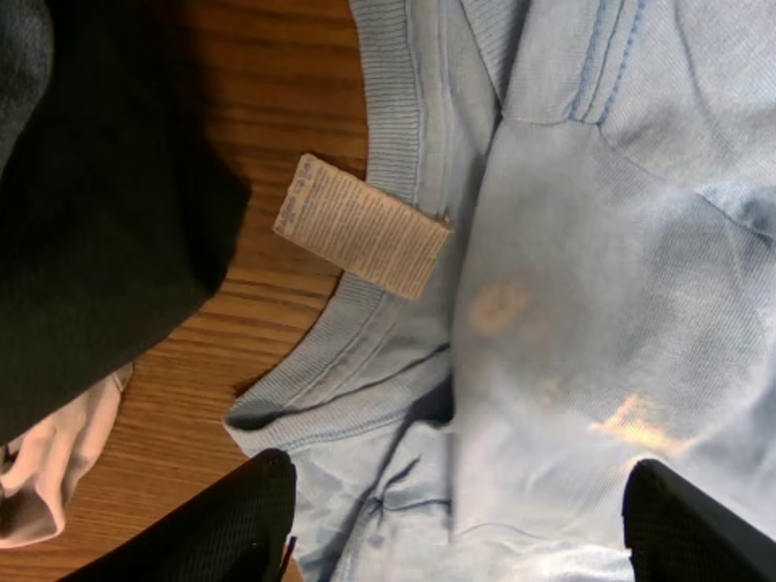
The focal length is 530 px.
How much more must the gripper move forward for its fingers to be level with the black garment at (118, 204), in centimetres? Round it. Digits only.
5
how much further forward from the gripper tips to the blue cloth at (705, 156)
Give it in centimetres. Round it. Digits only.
7
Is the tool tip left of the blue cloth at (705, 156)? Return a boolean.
True
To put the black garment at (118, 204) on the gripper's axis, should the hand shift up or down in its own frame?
up
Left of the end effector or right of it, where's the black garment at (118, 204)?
left
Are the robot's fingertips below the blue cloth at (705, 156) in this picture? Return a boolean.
True
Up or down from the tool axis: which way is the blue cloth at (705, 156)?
up
